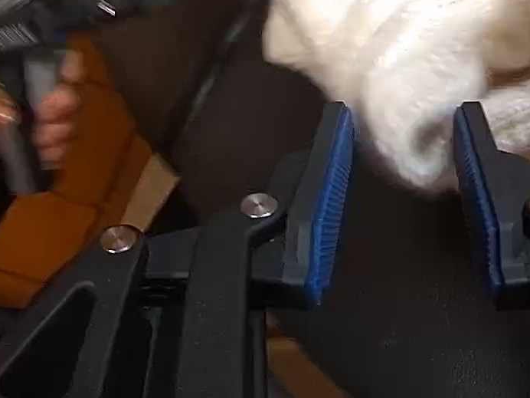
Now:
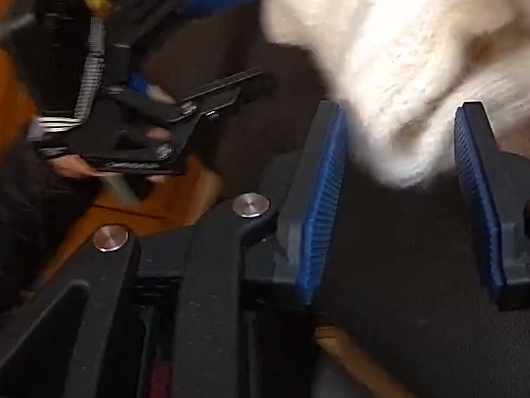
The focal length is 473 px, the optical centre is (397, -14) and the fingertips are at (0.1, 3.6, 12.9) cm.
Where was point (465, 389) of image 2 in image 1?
out of view
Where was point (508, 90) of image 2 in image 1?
[525, 109]
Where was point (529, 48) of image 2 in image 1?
out of view
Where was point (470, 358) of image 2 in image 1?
[429, 378]
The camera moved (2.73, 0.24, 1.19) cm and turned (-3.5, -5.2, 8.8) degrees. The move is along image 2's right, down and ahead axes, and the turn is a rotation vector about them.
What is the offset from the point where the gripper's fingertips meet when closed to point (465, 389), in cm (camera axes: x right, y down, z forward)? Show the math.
Same point in image 1: out of view, so can't triangulate
Depth by eye ≈ 15.9 cm
Right of the camera ≈ 3.2 cm
Down from the camera ≈ 18.8 cm
From the fingertips = (right, down, depth) - fingertips = (3.2, 18.8, 15.9) - (0.1, 3.6, 12.9) = (3.1, 15.2, 3.0) cm
Would the fingertips close on that exact spot? no
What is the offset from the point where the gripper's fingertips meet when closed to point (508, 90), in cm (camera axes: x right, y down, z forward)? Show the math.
Same point in image 1: (525, 109)
Lens distortion: too large to triangulate
Depth by eye ≈ 13.4 cm
Right of the camera ≈ 3.2 cm
Down from the camera ≈ 3.1 cm
From the fingertips = (right, down, depth) - fingertips = (3.2, 3.1, 13.4) - (0.1, 3.6, 12.9) = (3.1, -0.5, 0.5) cm
Would the fingertips close on that exact spot? maybe
